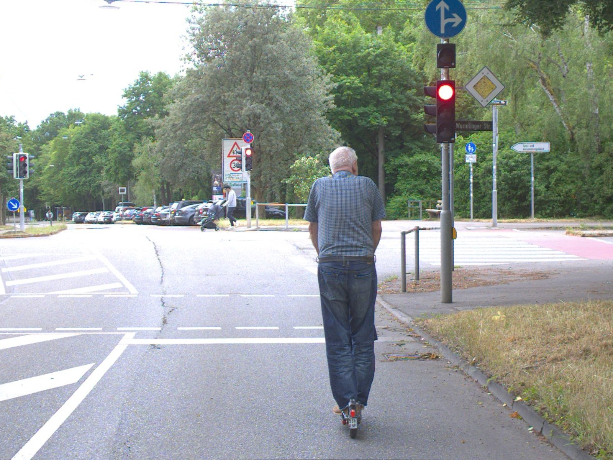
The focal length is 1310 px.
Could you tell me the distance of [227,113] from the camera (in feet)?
195

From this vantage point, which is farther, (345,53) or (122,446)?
(345,53)

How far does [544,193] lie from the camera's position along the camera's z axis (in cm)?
4953

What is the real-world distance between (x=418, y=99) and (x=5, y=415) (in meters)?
58.7

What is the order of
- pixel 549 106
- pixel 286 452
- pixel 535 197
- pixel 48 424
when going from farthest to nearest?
pixel 549 106 → pixel 535 197 → pixel 48 424 → pixel 286 452

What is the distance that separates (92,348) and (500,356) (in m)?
4.48

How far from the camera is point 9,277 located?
24.1 metres

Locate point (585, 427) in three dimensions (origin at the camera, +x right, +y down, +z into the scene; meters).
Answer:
(1.70, 1.19, 7.95)

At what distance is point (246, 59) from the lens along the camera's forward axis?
57918 millimetres

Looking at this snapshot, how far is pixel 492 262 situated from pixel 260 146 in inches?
1217

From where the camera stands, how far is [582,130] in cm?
5036

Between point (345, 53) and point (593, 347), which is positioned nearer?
point (593, 347)

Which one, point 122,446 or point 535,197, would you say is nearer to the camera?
point 122,446

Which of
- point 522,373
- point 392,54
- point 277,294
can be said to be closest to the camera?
point 522,373

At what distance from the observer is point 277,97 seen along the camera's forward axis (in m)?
60.0

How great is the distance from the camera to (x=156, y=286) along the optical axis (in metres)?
22.2

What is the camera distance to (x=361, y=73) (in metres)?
67.1

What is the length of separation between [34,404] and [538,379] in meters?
3.82

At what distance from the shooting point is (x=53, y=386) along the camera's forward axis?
36.1 ft

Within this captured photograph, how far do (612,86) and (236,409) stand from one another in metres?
41.0

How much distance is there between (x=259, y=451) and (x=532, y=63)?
44.0m

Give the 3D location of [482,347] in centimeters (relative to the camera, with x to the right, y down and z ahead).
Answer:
(160, 106, 1193)

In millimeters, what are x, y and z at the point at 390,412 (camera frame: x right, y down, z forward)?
(622, 1346, 9731)
